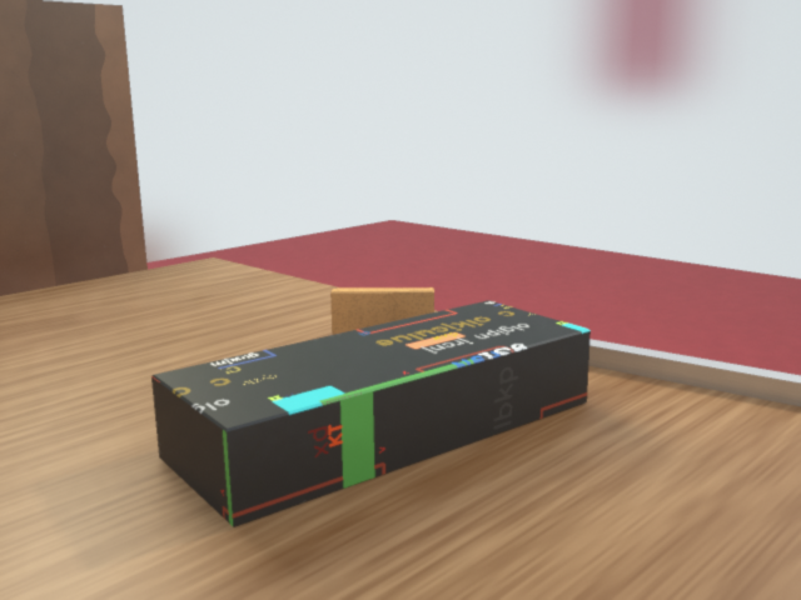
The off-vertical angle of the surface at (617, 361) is 0°.
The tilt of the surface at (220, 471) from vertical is 0°.
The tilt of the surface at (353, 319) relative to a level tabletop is 90°.
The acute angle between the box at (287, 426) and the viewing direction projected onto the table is 53°.
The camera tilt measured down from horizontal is 15°.
